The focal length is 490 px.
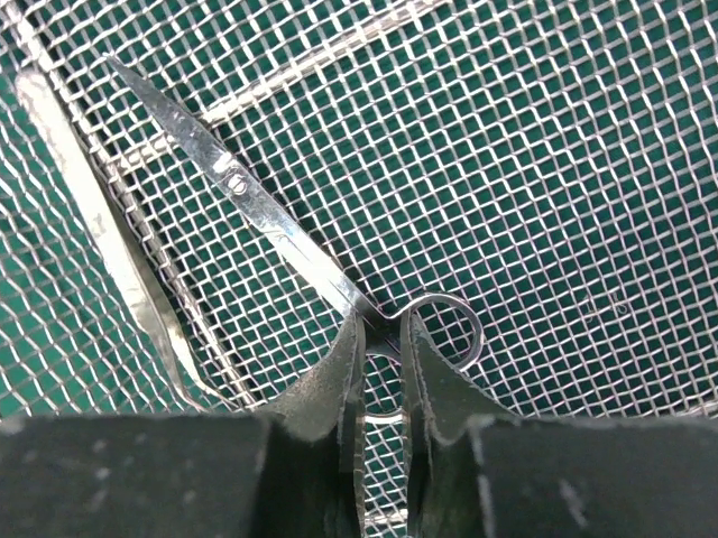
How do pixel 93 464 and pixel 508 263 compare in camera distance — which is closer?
pixel 93 464

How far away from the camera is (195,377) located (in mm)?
173

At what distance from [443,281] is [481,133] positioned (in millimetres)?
47

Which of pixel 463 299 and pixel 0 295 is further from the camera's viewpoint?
pixel 0 295

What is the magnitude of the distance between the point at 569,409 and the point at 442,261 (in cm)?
6.8

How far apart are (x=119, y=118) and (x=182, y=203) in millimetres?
31

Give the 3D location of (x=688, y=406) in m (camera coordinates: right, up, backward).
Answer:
(0.111, -0.046, -0.155)

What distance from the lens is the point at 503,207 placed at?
0.474 ft

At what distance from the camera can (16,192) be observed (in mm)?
165

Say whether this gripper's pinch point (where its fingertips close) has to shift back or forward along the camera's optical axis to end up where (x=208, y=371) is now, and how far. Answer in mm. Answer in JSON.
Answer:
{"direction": "forward", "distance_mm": 23}

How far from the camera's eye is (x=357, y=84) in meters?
0.141

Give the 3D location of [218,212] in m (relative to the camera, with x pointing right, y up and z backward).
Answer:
(-0.045, 0.018, -0.158)

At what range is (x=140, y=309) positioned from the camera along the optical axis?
0.547ft

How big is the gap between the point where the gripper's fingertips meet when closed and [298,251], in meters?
0.035

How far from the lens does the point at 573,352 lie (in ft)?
0.505

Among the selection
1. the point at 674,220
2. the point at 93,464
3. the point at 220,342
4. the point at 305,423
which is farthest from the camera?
the point at 220,342

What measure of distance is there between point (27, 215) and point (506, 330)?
16.2 cm

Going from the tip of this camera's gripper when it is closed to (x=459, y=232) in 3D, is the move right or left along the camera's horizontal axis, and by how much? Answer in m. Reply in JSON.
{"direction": "right", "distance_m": 0.023}

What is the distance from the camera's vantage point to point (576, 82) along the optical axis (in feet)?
0.434

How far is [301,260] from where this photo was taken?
15.3 centimetres

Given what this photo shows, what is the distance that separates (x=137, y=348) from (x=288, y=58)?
110 mm

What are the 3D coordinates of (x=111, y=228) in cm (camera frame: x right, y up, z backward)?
(-7.8, 1.3, -15.8)

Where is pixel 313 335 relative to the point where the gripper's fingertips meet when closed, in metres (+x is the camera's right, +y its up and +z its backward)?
(-0.023, -0.005, -0.014)

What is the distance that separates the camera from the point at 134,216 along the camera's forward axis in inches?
6.35

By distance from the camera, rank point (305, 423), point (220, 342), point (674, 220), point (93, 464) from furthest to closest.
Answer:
1. point (220, 342)
2. point (674, 220)
3. point (305, 423)
4. point (93, 464)

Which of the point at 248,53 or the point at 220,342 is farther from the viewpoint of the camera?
the point at 220,342
